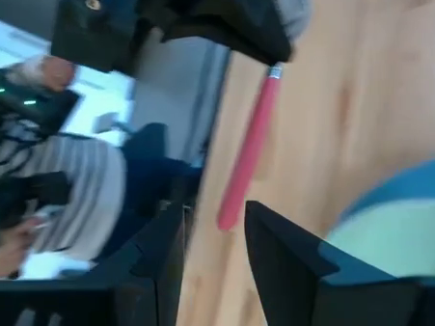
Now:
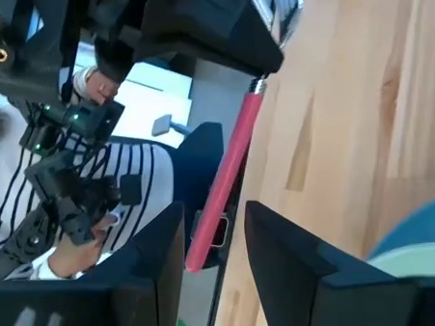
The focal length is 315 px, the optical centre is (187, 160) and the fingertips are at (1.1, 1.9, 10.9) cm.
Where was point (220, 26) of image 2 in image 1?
[254, 15]
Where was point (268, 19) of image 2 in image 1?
[290, 15]
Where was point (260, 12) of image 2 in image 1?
[283, 8]
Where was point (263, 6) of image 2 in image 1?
[288, 3]
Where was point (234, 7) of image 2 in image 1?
[263, 1]
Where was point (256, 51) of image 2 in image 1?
[274, 41]
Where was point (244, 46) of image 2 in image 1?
[267, 36]
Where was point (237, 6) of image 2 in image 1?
[265, 1]
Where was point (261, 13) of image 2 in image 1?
[284, 9]
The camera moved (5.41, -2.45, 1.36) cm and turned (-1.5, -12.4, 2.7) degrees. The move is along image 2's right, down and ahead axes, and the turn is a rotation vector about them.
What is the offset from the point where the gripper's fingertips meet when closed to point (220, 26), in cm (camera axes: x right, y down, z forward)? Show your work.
In image 1: (254, 15)
Lens distortion: small
With the camera's turn undone = (254, 15) rotated by (1.5, 12.4, -2.7) degrees = (323, -11)
Shift in x = 323 − 220 = 103 px
Pixels from centre = 323 − 187 = 136 px
Depth = (focal length × move right − pixels from centre × move ahead) ÷ shift = (315 × 5.41 − 136 × 1.36) ÷ 103 = (1704.15 − 184.96) ÷ 103 = 1519.19 ÷ 103 = 14.7 cm
Right of the camera = (x − centre x) × depth ÷ focal length = (220 − 187) × 14.7 ÷ 315 = 1.5 cm
Down from the camera = (y − centre y) × depth ÷ focal length = (26 − 160) × 14.7 ÷ 315 = -6.3 cm
From the fingertips = (right, down, depth) − fingertips = (1.5, -6.3, 14.7) − (1.1, 1.9, 10.9) = (0.4, -8.2, 3.8) cm
Between the fingers? no
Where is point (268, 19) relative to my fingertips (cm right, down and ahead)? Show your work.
In image 1: (290, 15)
Lens distortion: small
With the camera's turn undone = (290, 15) rotated by (1.5, 12.4, -2.7) degrees = (366, -17)
Shift in x = 366 − 268 = 98 px
Pixels from centre = 366 − 187 = 179 px
Depth = (focal length × move right − pixels from centre × move ahead) ÷ shift = (315 × 5.41 − 179 × 1.36) ÷ 98 = (1704.15 − 243.44) ÷ 98 = 1460.71 ÷ 98 = 14.9 cm
Right of the camera = (x − centre x) × depth ÷ focal length = (268 − 187) × 14.9 ÷ 315 = 3.8 cm
Down from the camera = (y − centre y) × depth ÷ focal length = (19 − 160) × 14.9 ÷ 315 = -6.7 cm
From the fingertips = (right, down, depth) − fingertips = (3.8, -6.7, 14.9) − (1.1, 1.9, 10.9) = (2.7, -8.6, 4.0) cm
Between the fingers? no
